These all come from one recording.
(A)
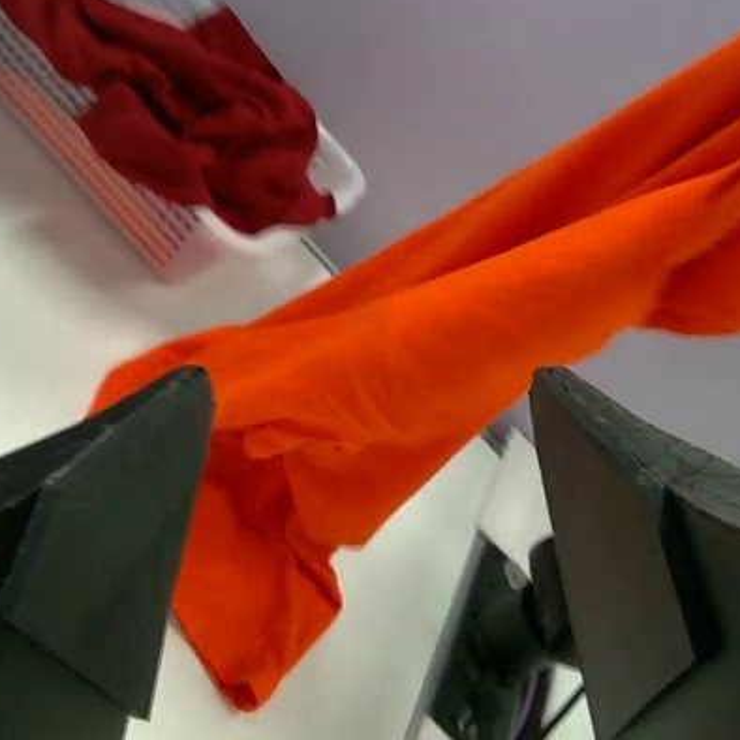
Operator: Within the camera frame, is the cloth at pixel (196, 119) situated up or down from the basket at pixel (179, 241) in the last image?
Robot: up
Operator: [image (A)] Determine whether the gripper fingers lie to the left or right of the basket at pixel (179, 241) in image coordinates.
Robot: right
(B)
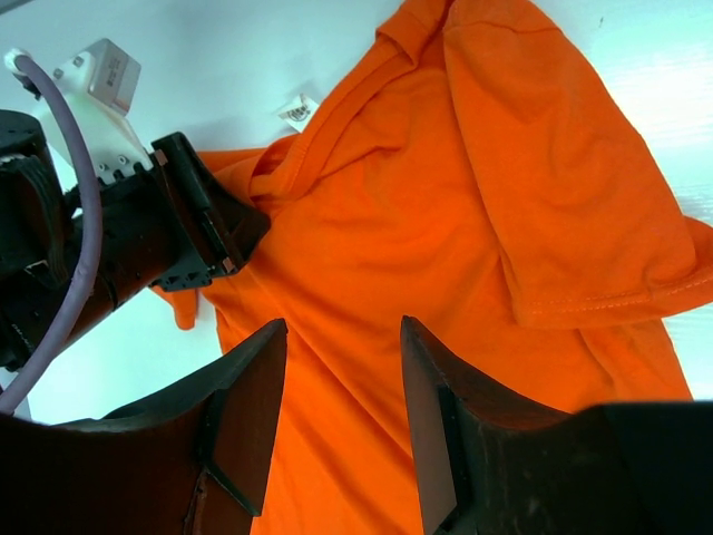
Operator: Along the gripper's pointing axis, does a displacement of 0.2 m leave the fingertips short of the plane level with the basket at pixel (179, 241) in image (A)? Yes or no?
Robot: yes
